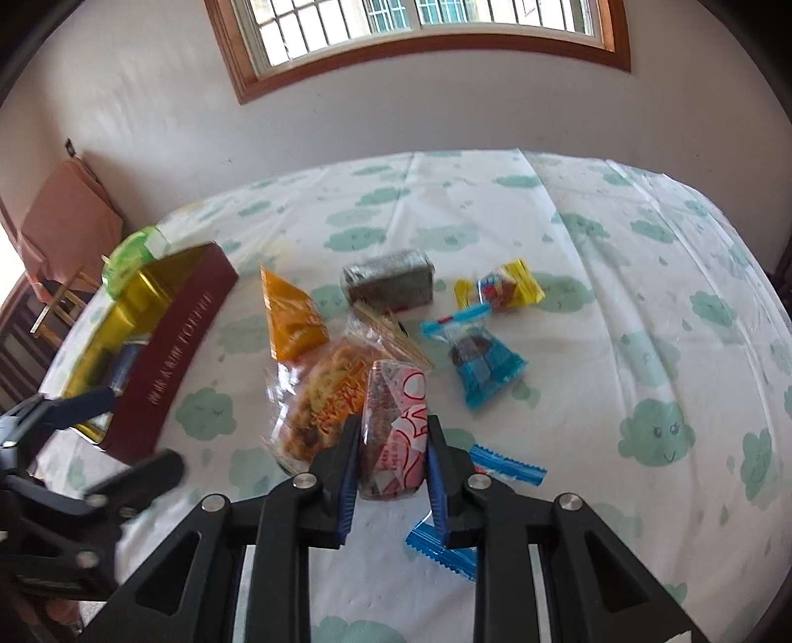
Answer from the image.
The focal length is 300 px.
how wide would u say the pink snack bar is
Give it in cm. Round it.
~2 centimetres

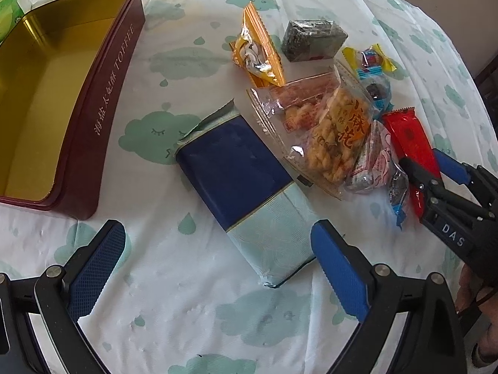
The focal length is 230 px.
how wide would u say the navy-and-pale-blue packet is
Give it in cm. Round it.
~5 centimetres

